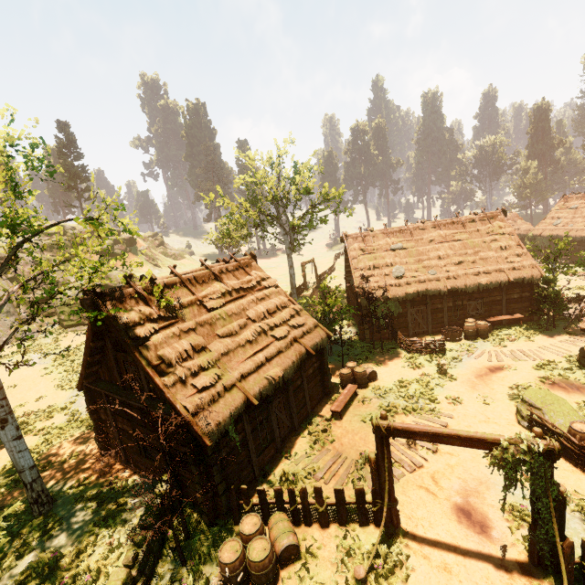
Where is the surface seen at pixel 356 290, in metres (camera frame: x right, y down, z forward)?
(4.67, -0.17, 21.20)

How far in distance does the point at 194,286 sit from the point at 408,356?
529 inches

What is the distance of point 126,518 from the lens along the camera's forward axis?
33.8ft

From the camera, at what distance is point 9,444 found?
10.5 m

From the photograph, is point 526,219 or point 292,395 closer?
point 292,395

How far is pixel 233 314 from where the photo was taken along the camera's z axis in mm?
12781

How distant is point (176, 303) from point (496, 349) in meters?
18.4

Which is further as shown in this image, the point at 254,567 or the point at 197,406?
the point at 197,406

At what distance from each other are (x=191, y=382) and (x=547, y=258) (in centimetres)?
2887

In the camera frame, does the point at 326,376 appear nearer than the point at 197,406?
No

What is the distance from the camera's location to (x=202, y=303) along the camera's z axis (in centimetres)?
1242

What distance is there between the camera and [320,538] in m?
8.62

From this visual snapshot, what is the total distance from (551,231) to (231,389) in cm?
4577

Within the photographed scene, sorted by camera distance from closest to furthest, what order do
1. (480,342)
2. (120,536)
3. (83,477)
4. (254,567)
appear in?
(254,567) → (120,536) → (83,477) → (480,342)

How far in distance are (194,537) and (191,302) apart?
26.1 feet

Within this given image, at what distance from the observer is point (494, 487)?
9406 mm

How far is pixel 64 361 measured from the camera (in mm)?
24625

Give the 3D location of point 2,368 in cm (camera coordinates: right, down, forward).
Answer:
(-2369, 623, 2388)

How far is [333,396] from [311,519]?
6.80m

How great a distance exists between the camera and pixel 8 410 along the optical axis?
34.4ft

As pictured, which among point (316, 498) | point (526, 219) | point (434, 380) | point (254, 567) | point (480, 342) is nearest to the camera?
point (254, 567)

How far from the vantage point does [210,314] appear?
39.5 ft

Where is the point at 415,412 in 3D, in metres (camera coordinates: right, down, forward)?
(5.64, 5.52, 13.43)
